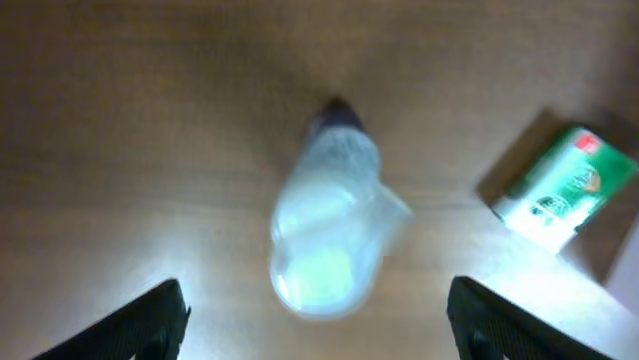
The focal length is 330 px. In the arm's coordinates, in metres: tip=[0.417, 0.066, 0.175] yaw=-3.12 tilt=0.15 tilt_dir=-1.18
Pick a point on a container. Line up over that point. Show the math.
Container: pixel (564, 190)
Spot straight below the gripper: (326, 212)
Offset right in the picture ~ 0.174 m
Offset up in the picture ~ -0.018 m (measured parallel to the ground, though from here the point appears above the landing spot)
Picture right, in the arm's axes = (cos(yaw), sin(yaw)) = (cos(-3.12), sin(-3.12)) = (-1.000, -0.022)
Picture up, in the arm's axes = (-sin(yaw), cos(yaw)) = (0.022, -1.000)
Move = offset right * picture right + offset up * picture up = 0.174 * (-1.000, -0.022) + (-0.018) * (0.022, -1.000) = (-0.174, 0.014) m
Goal = tip + move = (0.417, 0.066) + (-0.174, 0.014) = (0.243, 0.080) m
Distance to move = sqrt((-0.174)**2 + 0.014**2) = 0.175 m
Lined up before the move (within 0.02 m)? 0.175 >= 0.02, so no
